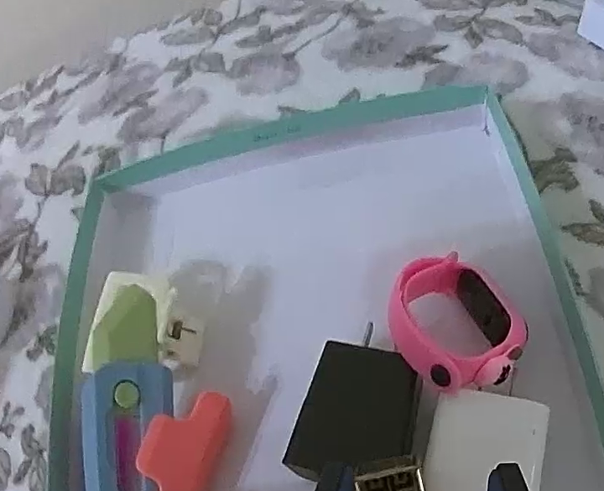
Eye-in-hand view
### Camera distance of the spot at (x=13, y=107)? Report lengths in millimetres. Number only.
465

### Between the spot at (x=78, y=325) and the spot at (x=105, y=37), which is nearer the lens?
spot at (x=78, y=325)

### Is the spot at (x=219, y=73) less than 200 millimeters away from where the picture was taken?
No.

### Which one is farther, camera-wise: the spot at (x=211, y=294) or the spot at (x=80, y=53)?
spot at (x=80, y=53)

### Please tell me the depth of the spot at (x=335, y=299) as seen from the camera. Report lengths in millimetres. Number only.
234

